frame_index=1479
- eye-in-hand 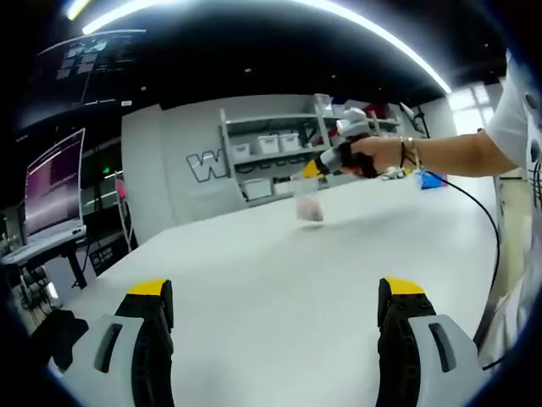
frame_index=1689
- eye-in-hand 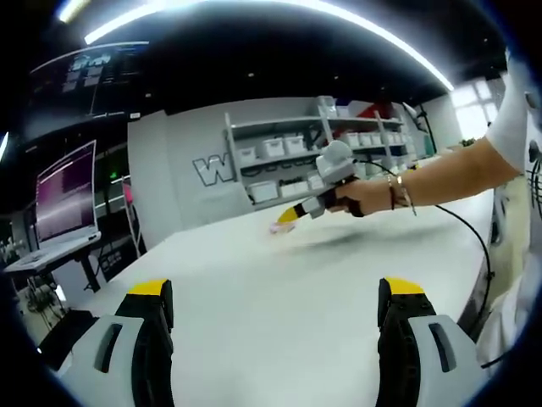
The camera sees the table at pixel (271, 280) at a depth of 0.8 ft.
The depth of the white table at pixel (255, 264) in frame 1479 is 0.9 ft.
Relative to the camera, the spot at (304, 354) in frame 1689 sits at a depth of 0.3 ft.
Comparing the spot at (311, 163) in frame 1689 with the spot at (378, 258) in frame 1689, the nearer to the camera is the spot at (378, 258) in frame 1689.
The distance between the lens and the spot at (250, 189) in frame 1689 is 8.7 ft.
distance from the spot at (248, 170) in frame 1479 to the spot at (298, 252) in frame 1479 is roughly 9.2 ft
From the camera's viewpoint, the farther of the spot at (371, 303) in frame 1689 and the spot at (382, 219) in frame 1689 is the spot at (382, 219) in frame 1689.
